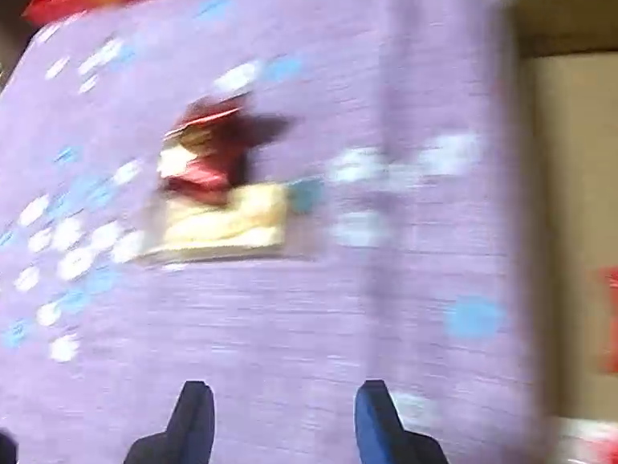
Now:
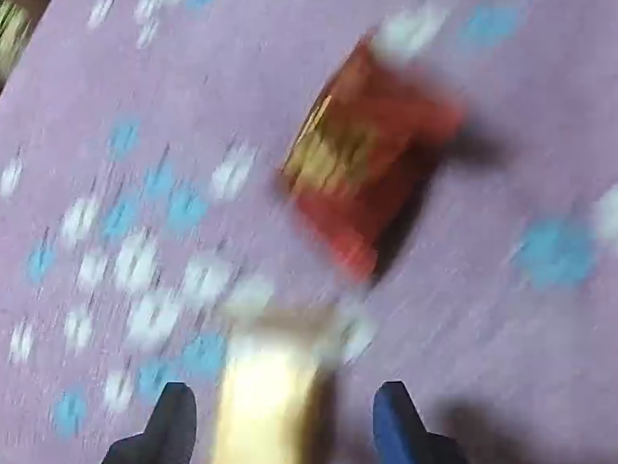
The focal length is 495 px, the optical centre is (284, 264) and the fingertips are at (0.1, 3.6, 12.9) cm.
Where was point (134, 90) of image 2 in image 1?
[76, 125]
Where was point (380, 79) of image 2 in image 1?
[214, 108]
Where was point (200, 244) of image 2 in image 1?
[106, 215]
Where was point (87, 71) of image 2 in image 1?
[46, 112]
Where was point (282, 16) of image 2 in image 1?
[169, 72]
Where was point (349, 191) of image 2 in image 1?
[193, 173]
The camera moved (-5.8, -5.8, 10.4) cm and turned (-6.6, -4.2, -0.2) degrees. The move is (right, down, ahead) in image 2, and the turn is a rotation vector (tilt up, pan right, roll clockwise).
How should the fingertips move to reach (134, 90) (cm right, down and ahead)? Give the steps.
Same point in image 1: (76, 125)
Lens distortion: too large to triangulate
Depth ≈ 25.2 cm
Right of the camera ≈ -8.3 cm
Down from the camera ≈ -9.6 cm
From the fingertips = (right, down, depth) - fingertips = (-8.3, -9.6, 25.2) - (0.1, 3.6, 12.9) = (-8.4, -13.2, 12.3) cm
Is that point where the fingertips would close? no
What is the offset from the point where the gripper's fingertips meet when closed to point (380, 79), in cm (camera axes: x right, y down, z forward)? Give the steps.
Same point in image 1: (214, 108)
Lens distortion: too large to triangulate
Depth ≈ 15.4 cm
Right of the camera ≈ 3.2 cm
Down from the camera ≈ -6.2 cm
From the fingertips = (right, down, depth) - fingertips = (3.2, -6.2, 15.4) - (0.1, 3.6, 12.9) = (3.1, -9.8, 2.5) cm
Is that point where the fingertips would close? no
